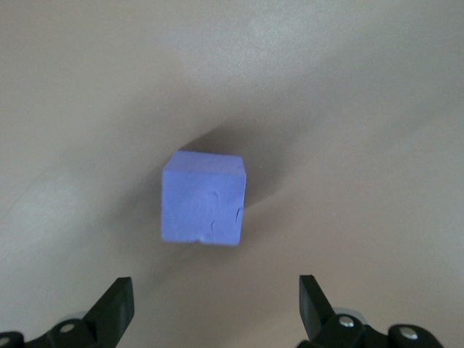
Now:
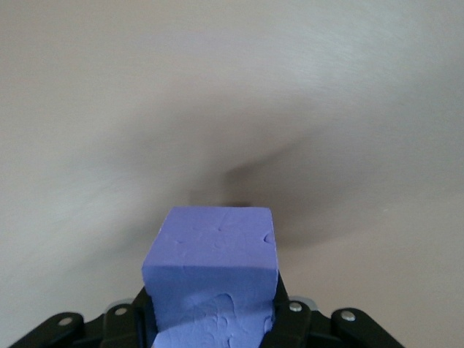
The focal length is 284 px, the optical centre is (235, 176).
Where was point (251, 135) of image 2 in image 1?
[154, 119]
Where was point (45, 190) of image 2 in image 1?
out of view
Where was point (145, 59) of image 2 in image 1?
[58, 67]
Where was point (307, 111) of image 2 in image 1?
[192, 96]
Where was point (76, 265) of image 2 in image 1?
[30, 243]
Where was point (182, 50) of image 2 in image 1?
[87, 57]
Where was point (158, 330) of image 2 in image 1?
moved
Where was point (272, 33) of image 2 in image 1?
[154, 38]
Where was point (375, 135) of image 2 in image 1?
[246, 109]
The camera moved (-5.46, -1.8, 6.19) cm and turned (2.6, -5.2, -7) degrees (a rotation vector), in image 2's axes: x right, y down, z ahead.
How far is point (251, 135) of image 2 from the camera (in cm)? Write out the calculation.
Match in image 1: (154, 119)
Lens distortion: small
Corrected for the turn = (154, 119) rotated by (-2.6, 5.2, 7) degrees = (188, 126)
Disparity in x = 188 - 251 = -63 px
Pixels from centre = 188 - 235 = -47 px
Depth = (focal length × move right - pixels from centre × move ahead) / disparity = (284 × (-5.46) - (-47) × 6.19) / (-63) = (-1550.64 - (-290.93)) / (-63) = -1259.71 / (-63) = 20.0 cm
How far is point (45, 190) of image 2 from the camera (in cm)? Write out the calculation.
Match in image 1: out of view, so can't triangulate
Estimated depth ≈ 22.4 cm
